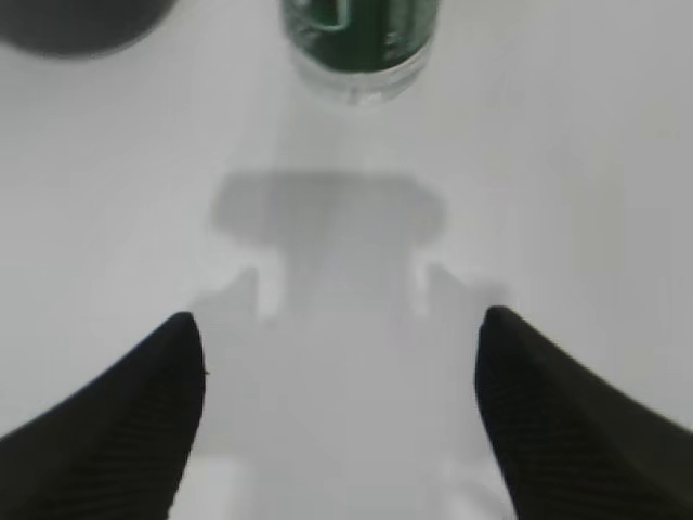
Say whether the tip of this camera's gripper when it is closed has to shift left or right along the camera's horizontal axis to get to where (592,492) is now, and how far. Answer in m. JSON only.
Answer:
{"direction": "right", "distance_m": 0.035}

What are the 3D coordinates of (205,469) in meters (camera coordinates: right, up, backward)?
(-0.046, -0.074, -0.173)

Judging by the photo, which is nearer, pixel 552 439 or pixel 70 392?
pixel 552 439

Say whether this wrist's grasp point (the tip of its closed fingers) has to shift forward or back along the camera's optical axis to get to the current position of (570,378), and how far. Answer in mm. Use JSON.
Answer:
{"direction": "back", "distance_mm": 32}

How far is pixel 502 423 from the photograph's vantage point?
10.7 centimetres

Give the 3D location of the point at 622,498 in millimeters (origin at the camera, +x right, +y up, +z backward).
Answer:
(34, -32, -66)

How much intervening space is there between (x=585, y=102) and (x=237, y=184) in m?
0.14

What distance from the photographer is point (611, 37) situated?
8.42 inches

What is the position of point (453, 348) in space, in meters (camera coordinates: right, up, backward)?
(0.036, -0.037, -0.183)

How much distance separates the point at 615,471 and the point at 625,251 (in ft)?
0.47

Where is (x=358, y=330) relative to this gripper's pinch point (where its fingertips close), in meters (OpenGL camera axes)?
(0.005, -0.006, -0.063)

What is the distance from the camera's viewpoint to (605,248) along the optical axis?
0.630 ft

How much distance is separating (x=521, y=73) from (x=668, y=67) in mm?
58

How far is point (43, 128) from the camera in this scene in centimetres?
20.1

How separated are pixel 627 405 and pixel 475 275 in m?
0.11

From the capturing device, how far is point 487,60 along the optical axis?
0.21 metres

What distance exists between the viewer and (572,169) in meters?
0.20

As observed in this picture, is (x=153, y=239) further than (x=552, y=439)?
Yes

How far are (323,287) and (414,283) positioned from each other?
32 millimetres

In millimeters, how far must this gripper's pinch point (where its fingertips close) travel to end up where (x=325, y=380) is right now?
63

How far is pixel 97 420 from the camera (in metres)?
0.08

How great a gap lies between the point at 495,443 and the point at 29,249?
168 millimetres

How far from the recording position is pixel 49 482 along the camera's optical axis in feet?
0.20

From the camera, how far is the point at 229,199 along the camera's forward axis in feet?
0.64

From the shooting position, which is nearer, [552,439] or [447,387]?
[552,439]
